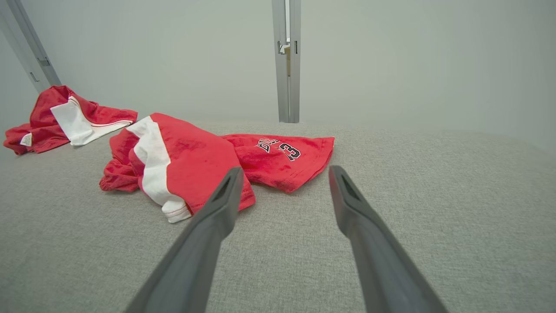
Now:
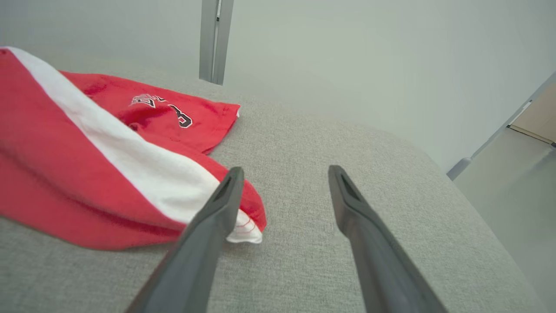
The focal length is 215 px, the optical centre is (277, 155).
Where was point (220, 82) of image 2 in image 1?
[297, 121]
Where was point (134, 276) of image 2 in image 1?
[302, 268]
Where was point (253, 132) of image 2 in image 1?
[349, 156]
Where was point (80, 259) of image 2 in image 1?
[265, 257]
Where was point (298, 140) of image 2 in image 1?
[391, 156]
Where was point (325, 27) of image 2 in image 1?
[386, 49]
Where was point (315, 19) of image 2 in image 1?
[374, 45]
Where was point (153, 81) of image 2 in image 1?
[260, 131]
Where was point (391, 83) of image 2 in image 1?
[471, 81]
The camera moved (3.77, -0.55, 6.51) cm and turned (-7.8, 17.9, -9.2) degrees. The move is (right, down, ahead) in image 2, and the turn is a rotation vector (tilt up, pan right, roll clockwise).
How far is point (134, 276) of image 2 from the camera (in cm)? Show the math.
Same point in image 1: (302, 268)
Lens distortion: small
Without the rotation = (302, 268) rotated by (7.8, -17.9, 9.2) degrees = (219, 232)
Shift in x = 219 − 134 = 85 px
Pixels from centre = 219 − 277 = -58 px
Depth = (focal length × move right − pixels from centre × move ahead) ÷ shift = (215 × 3.77 − (-58) × 6.51) ÷ 85 = (810.55 − (-377.58)) ÷ 85 = 1188.13 ÷ 85 = 14.0 cm
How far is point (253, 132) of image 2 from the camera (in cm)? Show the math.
Same point in image 1: (349, 156)
Lens distortion: small
Without the rotation = (349, 156) rotated by (7.8, -17.9, 9.2) degrees = (281, 133)
Shift in x = 281 − 253 = 28 px
Pixels from centre = 281 − 277 = 4 px
Depth = (focal length × move right − pixels from centre × move ahead) ÷ shift = (215 × 3.77 − 4 × 6.51) ÷ 28 = (810.55 − 26.04) ÷ 28 = 784.51 ÷ 28 = 28.0 cm
